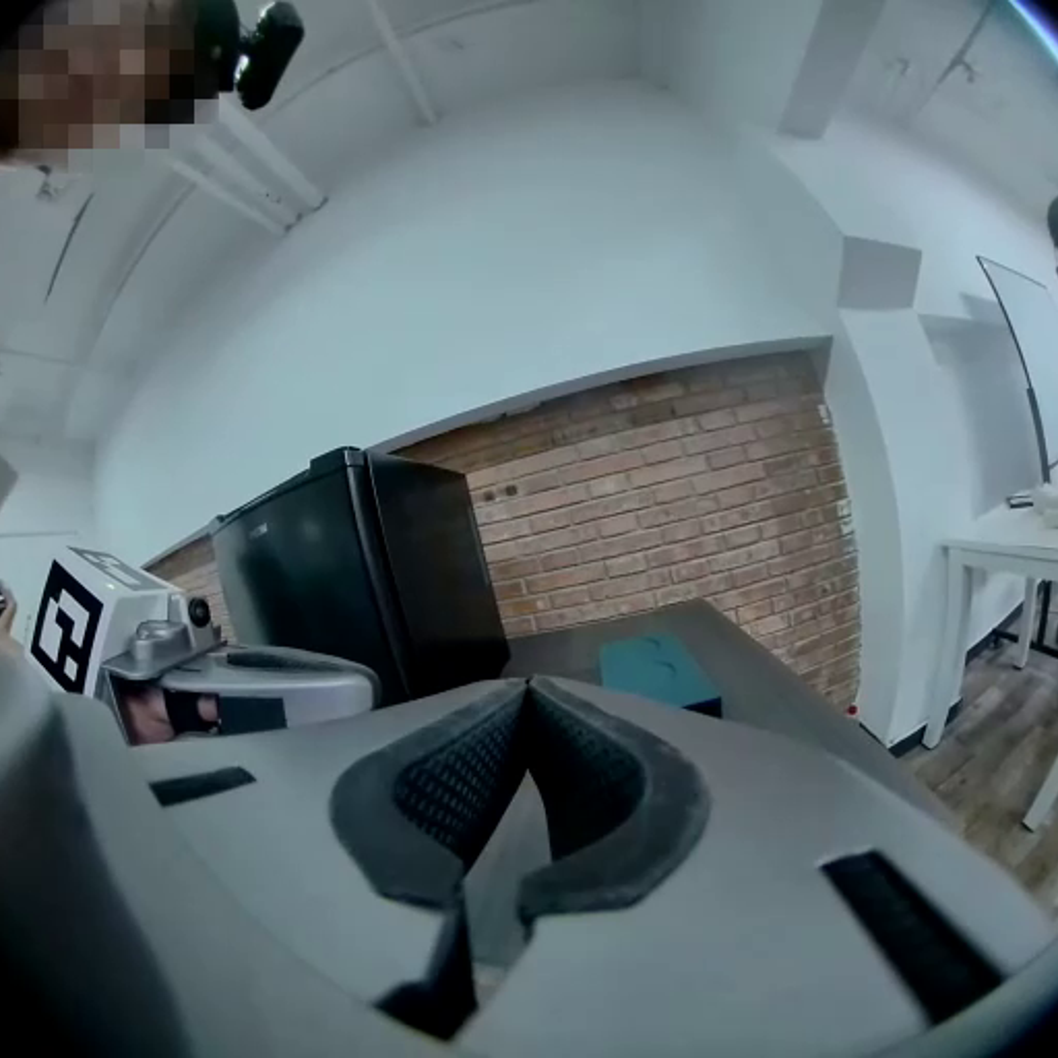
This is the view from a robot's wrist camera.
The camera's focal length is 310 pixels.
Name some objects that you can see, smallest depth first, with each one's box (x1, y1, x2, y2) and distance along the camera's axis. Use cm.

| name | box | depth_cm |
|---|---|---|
| black mini fridge | [213, 448, 508, 705] | 37.7 |
| teal box | [599, 636, 721, 717] | 44.5 |

